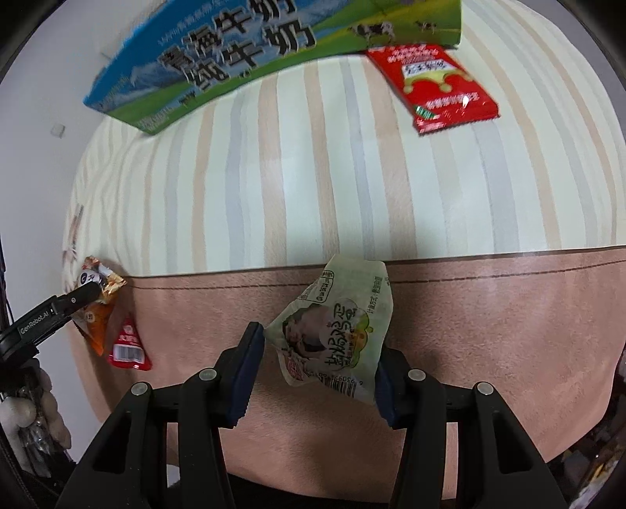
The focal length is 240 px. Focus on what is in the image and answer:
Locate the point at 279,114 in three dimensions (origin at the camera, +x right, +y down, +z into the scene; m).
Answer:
(-0.025, -0.116, 0.159)

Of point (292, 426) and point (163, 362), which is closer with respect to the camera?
point (292, 426)

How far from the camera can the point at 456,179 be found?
0.384 feet

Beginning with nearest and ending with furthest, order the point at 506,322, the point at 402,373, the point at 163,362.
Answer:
the point at 402,373 < the point at 506,322 < the point at 163,362

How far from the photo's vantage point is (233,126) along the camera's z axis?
0.17 meters

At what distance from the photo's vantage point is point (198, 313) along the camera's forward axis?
0.620ft

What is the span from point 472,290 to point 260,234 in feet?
0.46

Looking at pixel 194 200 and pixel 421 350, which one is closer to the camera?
pixel 421 350

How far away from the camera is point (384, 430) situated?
0.459 feet

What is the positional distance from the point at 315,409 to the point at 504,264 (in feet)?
0.53

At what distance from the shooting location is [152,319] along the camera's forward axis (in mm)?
214

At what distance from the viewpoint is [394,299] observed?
0.13 metres

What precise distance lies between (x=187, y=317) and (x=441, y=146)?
0.781 ft

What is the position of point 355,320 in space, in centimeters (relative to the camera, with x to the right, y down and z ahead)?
(1.8, 2.2, 9.5)

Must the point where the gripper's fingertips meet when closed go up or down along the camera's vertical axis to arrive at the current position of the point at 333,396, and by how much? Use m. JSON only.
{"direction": "down", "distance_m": 0.056}

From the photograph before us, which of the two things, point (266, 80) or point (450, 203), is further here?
point (266, 80)

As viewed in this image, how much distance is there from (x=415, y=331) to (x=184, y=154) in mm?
244

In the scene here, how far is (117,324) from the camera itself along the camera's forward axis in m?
0.23

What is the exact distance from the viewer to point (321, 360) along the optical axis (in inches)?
3.77

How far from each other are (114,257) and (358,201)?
0.29 m

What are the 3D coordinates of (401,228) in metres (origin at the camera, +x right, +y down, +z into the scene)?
(0.052, -0.021, 0.132)

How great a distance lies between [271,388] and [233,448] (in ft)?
0.36

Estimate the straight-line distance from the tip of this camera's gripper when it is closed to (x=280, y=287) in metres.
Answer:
0.04

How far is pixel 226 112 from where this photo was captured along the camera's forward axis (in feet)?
0.58

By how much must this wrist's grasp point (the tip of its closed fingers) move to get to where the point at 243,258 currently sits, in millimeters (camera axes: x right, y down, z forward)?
(-50, -42, 41)

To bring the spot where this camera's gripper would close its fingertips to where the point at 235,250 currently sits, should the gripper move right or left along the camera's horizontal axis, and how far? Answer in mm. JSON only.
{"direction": "left", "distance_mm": 57}

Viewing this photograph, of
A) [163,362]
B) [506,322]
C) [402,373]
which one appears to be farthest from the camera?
[163,362]
